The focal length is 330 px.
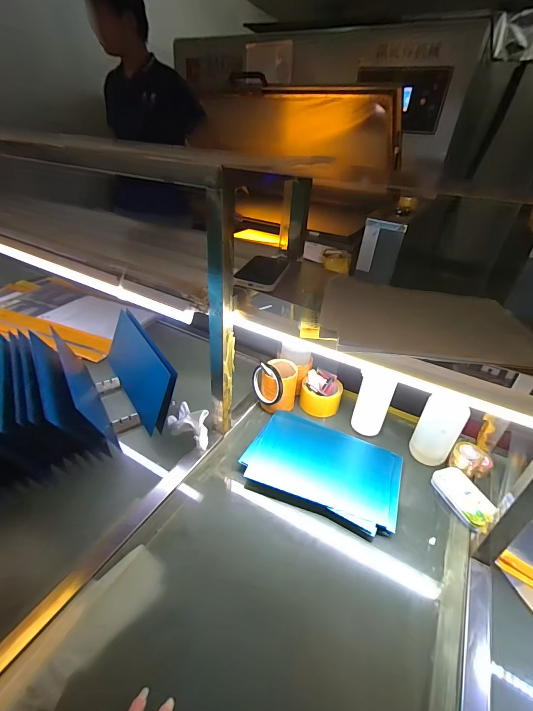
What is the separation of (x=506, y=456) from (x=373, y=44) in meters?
1.869

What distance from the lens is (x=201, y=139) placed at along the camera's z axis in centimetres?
156.8

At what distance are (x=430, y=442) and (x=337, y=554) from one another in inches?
11.81

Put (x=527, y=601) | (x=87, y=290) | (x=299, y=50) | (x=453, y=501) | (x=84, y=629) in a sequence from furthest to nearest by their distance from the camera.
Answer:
1. (x=299, y=50)
2. (x=87, y=290)
3. (x=453, y=501)
4. (x=527, y=601)
5. (x=84, y=629)

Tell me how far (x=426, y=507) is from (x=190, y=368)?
30.11 inches

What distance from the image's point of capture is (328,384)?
76.2 centimetres

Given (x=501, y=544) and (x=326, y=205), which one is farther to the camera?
(x=326, y=205)

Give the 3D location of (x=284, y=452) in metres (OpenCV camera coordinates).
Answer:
(0.035, 0.191, 0.655)

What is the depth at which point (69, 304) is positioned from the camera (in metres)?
1.080

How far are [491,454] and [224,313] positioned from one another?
0.650 metres

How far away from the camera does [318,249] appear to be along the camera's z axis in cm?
167.2

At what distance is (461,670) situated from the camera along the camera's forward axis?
1.364ft

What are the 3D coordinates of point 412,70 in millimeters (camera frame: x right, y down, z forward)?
(670, -1307, 1527)

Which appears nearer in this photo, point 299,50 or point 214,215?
point 214,215

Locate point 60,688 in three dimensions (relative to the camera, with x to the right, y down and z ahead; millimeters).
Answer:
(-229, 372, 367)

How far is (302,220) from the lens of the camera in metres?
0.694

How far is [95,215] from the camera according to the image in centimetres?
109.6

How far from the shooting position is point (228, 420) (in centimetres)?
68.8

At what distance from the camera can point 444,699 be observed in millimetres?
395

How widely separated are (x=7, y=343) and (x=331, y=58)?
79.01 inches

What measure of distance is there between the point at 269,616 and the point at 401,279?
2216mm

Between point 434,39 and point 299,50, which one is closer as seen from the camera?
point 434,39

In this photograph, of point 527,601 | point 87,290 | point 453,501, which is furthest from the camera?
point 87,290
